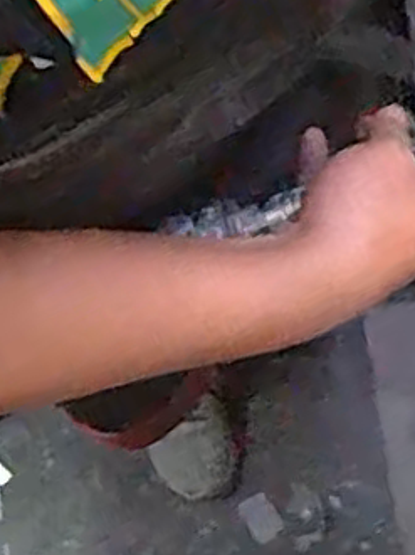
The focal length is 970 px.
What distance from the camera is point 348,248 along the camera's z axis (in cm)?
45.3

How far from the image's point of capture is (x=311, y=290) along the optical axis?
1.461 feet

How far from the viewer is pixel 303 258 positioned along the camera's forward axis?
44.8 cm

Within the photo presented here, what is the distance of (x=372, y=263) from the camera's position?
1.492 feet

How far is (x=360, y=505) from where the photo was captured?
4.109 ft

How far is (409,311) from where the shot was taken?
4.359 ft

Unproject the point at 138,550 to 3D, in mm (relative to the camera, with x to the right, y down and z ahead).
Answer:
(-91, 357, 1252)

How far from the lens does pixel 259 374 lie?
127.0cm

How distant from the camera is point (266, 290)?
1.447 feet

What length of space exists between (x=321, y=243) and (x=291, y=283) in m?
0.024

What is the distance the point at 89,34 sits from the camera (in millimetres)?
283

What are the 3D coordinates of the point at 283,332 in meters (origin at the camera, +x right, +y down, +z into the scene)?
(0.034, 0.025, 0.443)

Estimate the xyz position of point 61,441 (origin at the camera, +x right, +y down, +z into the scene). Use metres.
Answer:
(-0.196, 0.219, 1.301)
